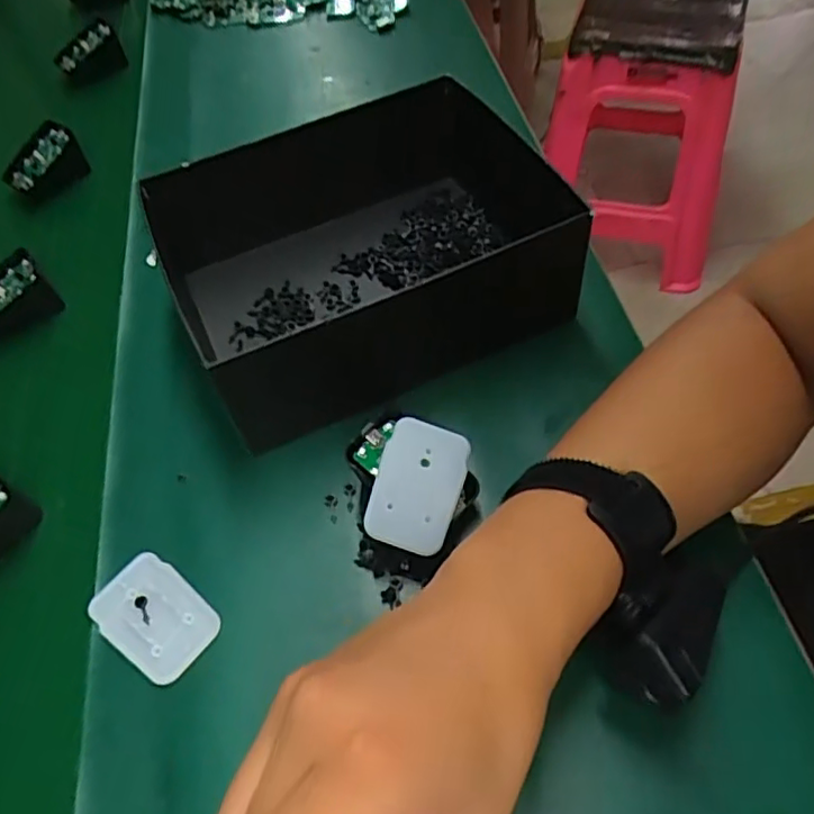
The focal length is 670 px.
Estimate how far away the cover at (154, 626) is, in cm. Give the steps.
Edges: (113, 577), (195, 660)
Actual size ≈ 6.1 cm
Apparent size = √((195 - 113)² + (660 - 577)²) = 117 px
Distance from the camera = focal length · actual size / apparent size = 670 · 6.1 / 117 = 34.9 cm
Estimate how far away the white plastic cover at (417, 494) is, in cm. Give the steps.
Edges: (438, 427), (396, 548)
Actual size ≈ 6.7 cm
Apparent size = √((438 - 396)² + (548 - 427)²) = 128 px
Distance from the camera = focal length · actual size / apparent size = 670 · 6.7 / 128 = 35.1 cm
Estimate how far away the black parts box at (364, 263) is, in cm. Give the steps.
Edges: (187, 332), (558, 172)
Actual size ≈ 26.3 cm
Apparent size = √((558 - 187)² + (332 - 172)²) = 404 px
Distance from the camera = focal length · actual size / apparent size = 670 · 26.3 / 404 = 43.6 cm
